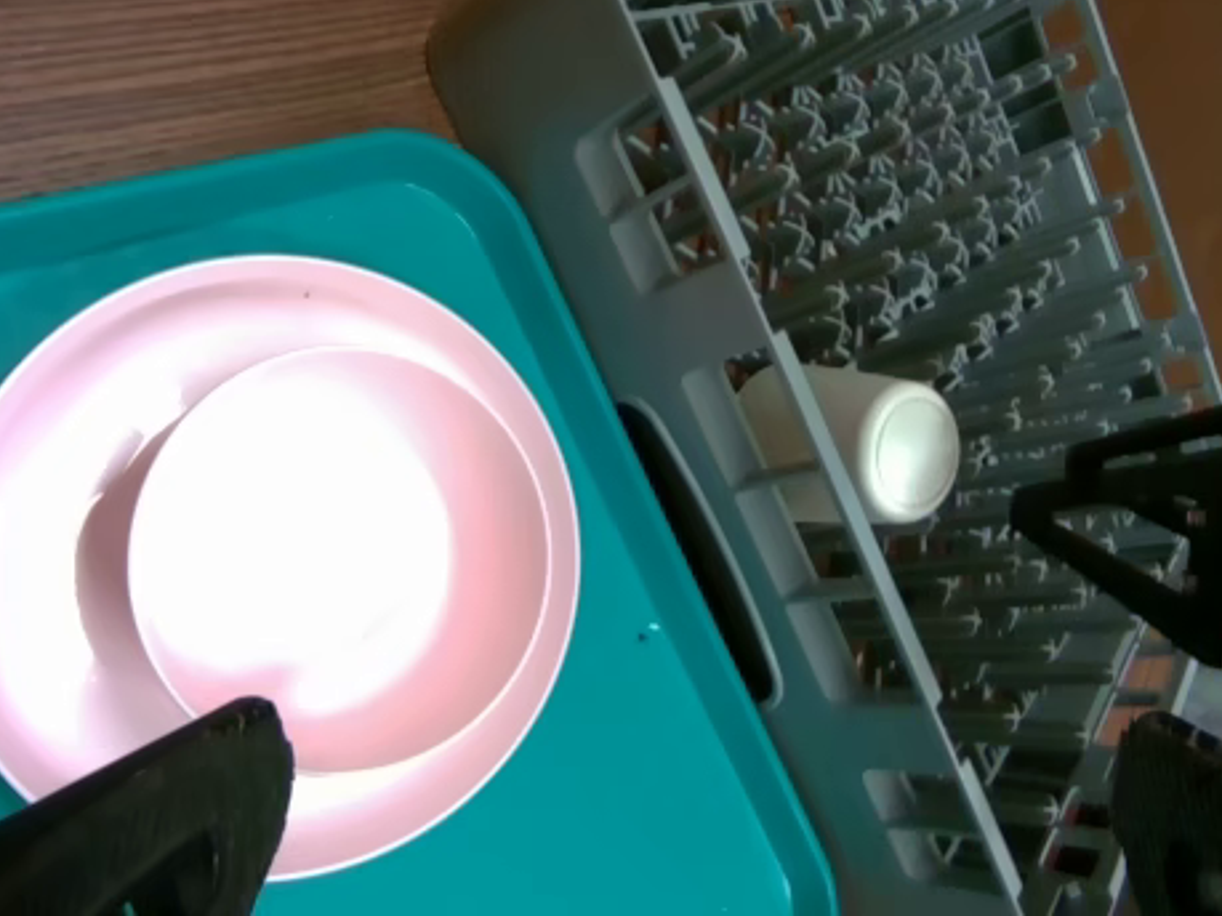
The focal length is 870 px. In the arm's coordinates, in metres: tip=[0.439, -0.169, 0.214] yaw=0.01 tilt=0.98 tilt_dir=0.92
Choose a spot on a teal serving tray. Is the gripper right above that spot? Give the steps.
Teal serving tray: at (634, 818)
Where the gripper would land: (195, 691)
Offset right in the picture ≈ 0.169 m
Offset up in the picture ≈ -0.051 m
Picture right, in the arm's axes = (cos(yaw), sin(yaw)) = (cos(0.01), sin(0.01)) = (1.000, 0.010)
Picture up, in the arm's axes = (-sin(yaw), cos(yaw)) = (-0.010, 1.000)
Move = offset right × picture right + offset up × picture up = 0.169 × (1.000, 0.010) + (-0.051) × (-0.010, 1.000) = (0.170, -0.049) m
Target = tip + move = (0.439, -0.169) + (0.170, -0.049) = (0.609, -0.218) m
Length of the move = √(0.170² + (-0.049)²) = 0.177 m
Lined up (within 0.02 m)? 0.177 ≥ 0.02, so no
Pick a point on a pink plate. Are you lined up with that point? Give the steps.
Pink plate: at (339, 539)
Where the gripper would land: (195, 691)
Offset right in the picture ≈ 0.037 m
Offset up in the picture ≈ 0.049 m
Picture right, in the arm's axes = (cos(yaw), sin(yaw)) = (cos(0.01), sin(0.01)) = (1.000, 0.010)
Picture up, in the arm's axes = (-sin(yaw), cos(yaw)) = (-0.010, 1.000)
Move = offset right × picture right + offset up × picture up = 0.037 × (1.000, 0.010) + 0.049 × (-0.010, 1.000) = (0.037, 0.049) m
Target = tip + move = (0.439, -0.169) + (0.037, 0.049) = (0.476, -0.120) m
Length of the move = √(0.037² + 0.049²) = 0.061 m
Lined up (within 0.02 m)? 0.061 ≥ 0.02, so no
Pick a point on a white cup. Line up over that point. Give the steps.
White cup: at (890, 414)
Where the gripper would land: (195, 691)
Offset right in the picture ≈ 0.206 m
Offset up in the picture ≈ 0.105 m
Picture right, in the arm's axes = (cos(yaw), sin(yaw)) = (cos(0.01), sin(0.01)) = (1.000, 0.010)
Picture up, in the arm's axes = (-sin(yaw), cos(yaw)) = (-0.010, 1.000)
Move = offset right × picture right + offset up × picture up = 0.206 × (1.000, 0.010) + 0.105 × (-0.010, 1.000) = (0.205, 0.107) m
Target = tip + move = (0.439, -0.169) + (0.205, 0.107) = (0.644, -0.062) m
Length of the move = √(0.205² + 0.107²) = 0.231 m
Lined up before moving (within 0.02 m)? 0.231 ≥ 0.02, so no
